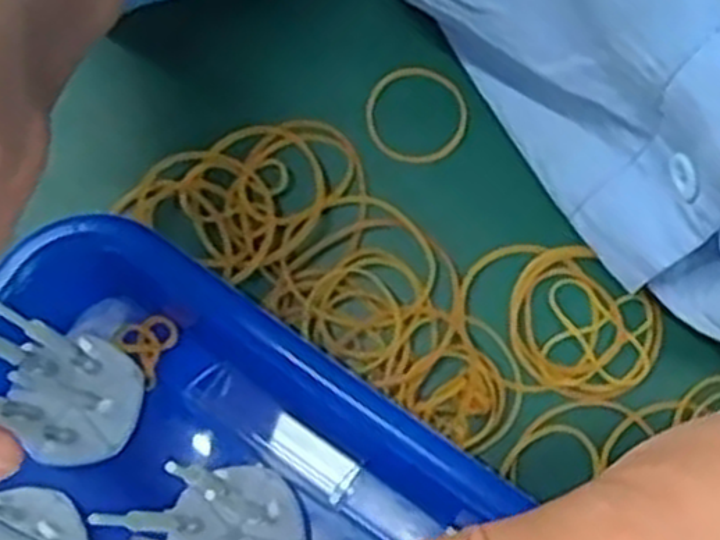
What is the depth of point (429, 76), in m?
0.34
